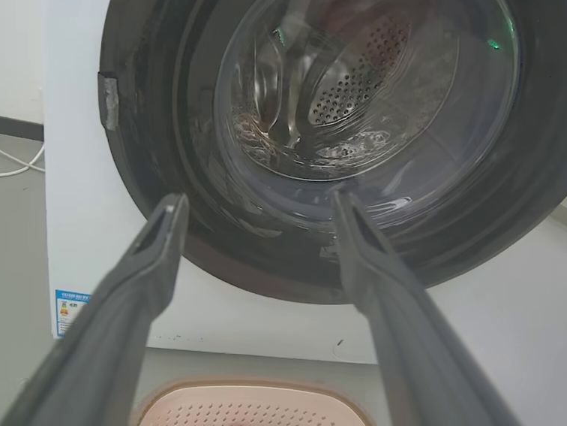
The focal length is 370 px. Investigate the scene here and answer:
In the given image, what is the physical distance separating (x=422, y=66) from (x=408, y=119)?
6.7 centimetres

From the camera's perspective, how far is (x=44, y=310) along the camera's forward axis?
0.623 m

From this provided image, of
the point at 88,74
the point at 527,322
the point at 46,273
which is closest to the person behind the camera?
the point at 88,74

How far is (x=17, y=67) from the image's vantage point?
0.863m

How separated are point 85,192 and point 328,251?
0.960 ft

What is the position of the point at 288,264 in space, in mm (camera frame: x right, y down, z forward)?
(6, 63, 465)

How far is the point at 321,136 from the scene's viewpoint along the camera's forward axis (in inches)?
17.69

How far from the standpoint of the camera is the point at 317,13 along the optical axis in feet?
1.144

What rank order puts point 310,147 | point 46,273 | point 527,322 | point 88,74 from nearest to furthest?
1. point 88,74
2. point 310,147
3. point 46,273
4. point 527,322

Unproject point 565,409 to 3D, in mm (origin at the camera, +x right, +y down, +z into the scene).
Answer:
(592, 411, 798)

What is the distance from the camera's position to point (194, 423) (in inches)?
19.74

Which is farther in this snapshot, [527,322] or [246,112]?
[527,322]

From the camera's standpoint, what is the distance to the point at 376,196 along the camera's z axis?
1.572ft

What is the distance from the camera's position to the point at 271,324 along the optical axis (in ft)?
1.950

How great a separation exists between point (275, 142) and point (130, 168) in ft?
0.560

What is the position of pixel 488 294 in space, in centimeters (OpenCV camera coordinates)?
(55.8, 22.2, 103.3)

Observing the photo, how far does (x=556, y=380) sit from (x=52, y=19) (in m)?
1.128

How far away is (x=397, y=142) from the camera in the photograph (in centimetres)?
46.3

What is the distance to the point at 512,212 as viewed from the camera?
434 millimetres

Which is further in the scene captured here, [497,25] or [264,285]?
[264,285]

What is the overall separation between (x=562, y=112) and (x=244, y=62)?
323 millimetres

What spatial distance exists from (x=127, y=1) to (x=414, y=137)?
349 mm
